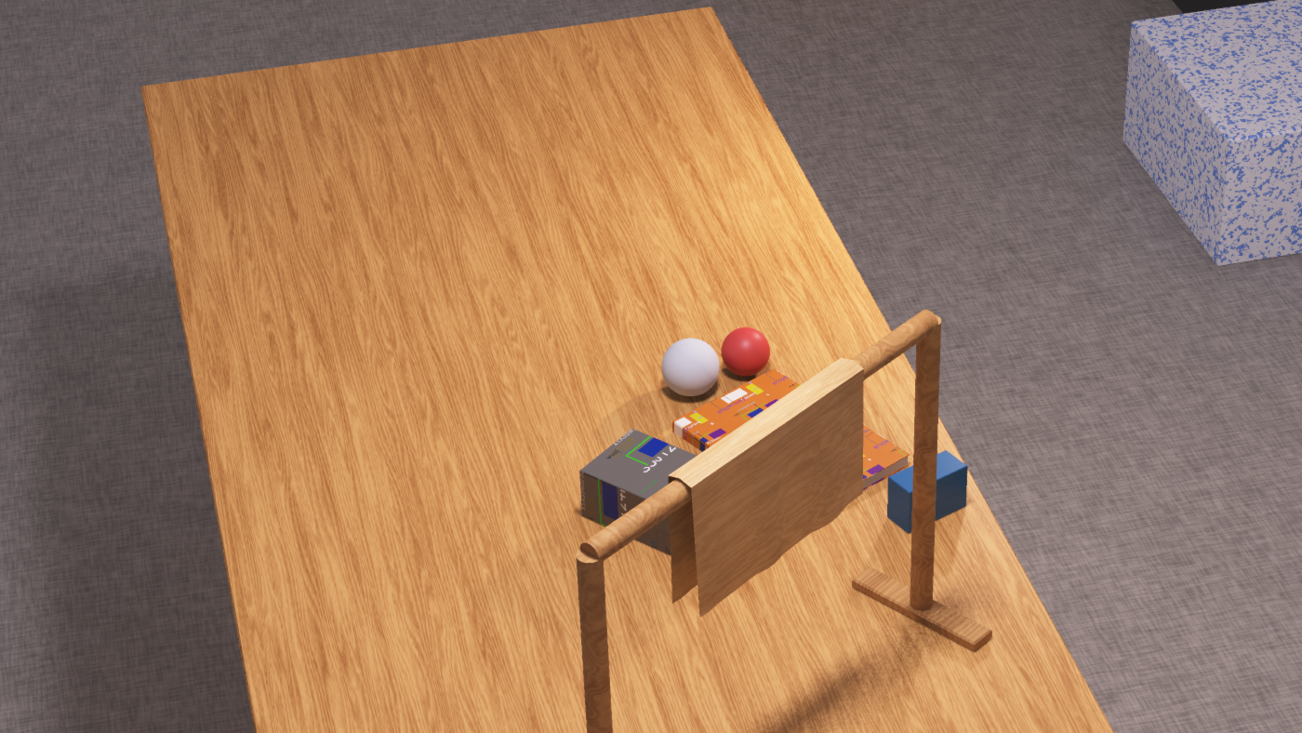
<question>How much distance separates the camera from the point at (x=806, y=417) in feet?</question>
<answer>~8.4 ft</answer>
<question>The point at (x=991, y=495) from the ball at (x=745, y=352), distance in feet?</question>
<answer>~3.7 ft</answer>
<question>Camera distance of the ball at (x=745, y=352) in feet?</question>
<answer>~10.6 ft</answer>
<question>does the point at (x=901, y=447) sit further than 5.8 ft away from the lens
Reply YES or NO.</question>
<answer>YES</answer>
